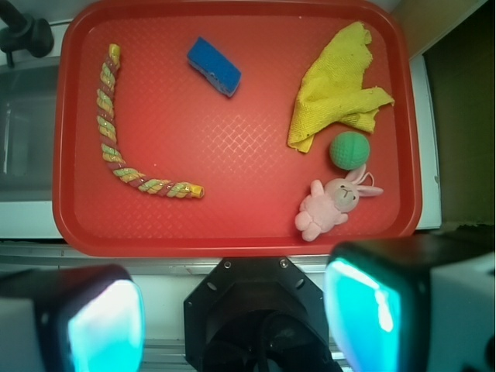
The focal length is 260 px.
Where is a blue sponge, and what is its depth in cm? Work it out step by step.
Position in the image: (213, 66)
Edge pixels: (192, 46), (236, 88)
Apparent span = √((236 - 192)² + (88 - 46)²) = 61 px
Physical span ≈ 7.2 cm
Distance from the camera = focal length · physical span / apparent span = 260 · 7.2 / 61 = 30.7 cm
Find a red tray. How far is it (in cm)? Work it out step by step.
Position in the image: (232, 246)
Edge pixels: (56, 128), (415, 128)
Apparent span = 415 - 56 = 359 px
Physical span ≈ 41.7 cm
Distance from the camera = focal length · physical span / apparent span = 260 · 41.7 / 359 = 30.2 cm
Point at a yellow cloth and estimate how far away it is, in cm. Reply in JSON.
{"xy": [338, 89], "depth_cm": 29.6}
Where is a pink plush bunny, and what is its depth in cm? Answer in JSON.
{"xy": [333, 206], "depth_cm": 27.8}
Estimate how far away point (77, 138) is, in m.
0.29
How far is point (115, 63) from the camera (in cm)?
29.3
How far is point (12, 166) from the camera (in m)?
0.31
